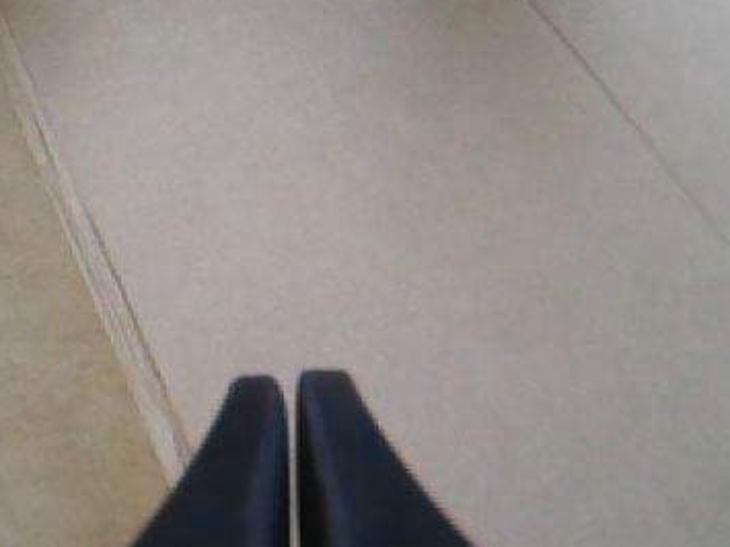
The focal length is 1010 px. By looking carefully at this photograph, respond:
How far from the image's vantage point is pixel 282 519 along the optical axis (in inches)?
3.79

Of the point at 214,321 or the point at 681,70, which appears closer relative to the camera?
the point at 214,321

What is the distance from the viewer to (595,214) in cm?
31.9

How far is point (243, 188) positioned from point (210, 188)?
0.010 m

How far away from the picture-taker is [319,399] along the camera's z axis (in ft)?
0.357

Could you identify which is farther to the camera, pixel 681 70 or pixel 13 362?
pixel 681 70

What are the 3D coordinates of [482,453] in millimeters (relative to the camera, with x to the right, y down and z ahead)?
(30, 47, 275)

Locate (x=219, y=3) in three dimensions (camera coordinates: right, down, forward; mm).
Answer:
(-51, -95, 347)

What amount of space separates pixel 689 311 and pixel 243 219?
0.433ft

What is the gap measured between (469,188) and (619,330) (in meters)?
0.061

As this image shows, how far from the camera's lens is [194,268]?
11.50 inches

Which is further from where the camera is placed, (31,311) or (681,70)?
(681,70)

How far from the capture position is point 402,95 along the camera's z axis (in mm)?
334

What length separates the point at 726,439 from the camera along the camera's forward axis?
0.941ft

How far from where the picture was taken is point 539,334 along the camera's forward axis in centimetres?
29.6

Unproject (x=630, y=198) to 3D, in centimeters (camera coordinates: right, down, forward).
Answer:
(8.2, -2.4, 32.3)

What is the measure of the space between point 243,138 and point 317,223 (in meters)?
0.039

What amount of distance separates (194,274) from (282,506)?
0.200 m

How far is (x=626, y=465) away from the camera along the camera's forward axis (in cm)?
27.9

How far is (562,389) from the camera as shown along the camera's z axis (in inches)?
11.32
